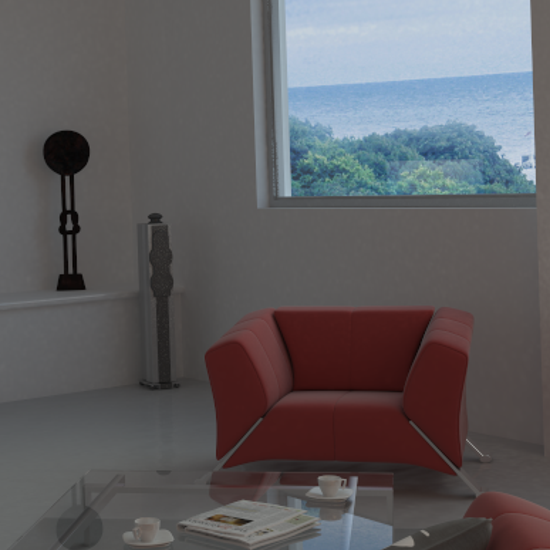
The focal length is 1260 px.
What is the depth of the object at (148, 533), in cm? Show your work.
Edges: (122, 537), (172, 534)
Real size ≈ 15.5 cm
Apparent size = √((172 - 122)² + (537 - 534)²) = 50 px
Distance from the camera = focal length × real size / apparent size = 1260 × 15.5 / 50 = 390.6 cm
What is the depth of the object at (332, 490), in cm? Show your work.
Edges: (308, 489), (354, 493)
Real size ≈ 15.7 cm
Apparent size = √((354 - 308)² + (493 - 489)²) = 46 px
Distance from the camera = focal length × real size / apparent size = 1260 × 15.7 / 46 = 430.0 cm
